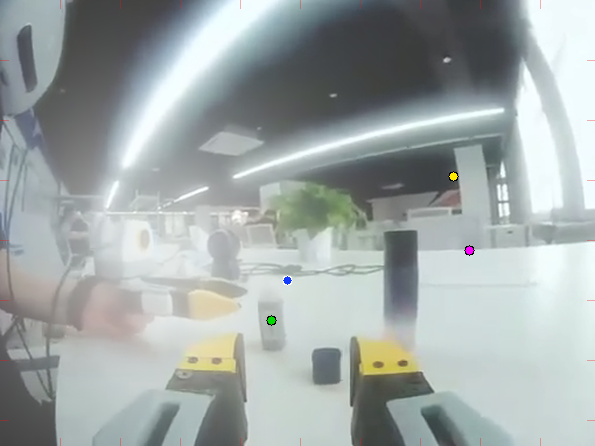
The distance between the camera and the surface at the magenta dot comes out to 0.846m.
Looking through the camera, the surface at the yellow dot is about 4.601m away.
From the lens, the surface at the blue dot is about 0.612m away.
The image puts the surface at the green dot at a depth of 0.238m.
